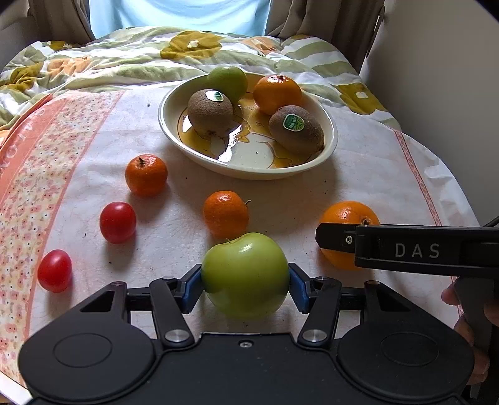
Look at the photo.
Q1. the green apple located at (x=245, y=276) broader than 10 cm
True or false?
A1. false

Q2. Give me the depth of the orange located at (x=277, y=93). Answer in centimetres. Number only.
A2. 24.7

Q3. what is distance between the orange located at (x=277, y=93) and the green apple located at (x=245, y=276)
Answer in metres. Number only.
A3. 0.222

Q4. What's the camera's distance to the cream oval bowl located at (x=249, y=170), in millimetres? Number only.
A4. 186

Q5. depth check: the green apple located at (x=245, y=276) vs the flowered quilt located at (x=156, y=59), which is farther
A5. flowered quilt

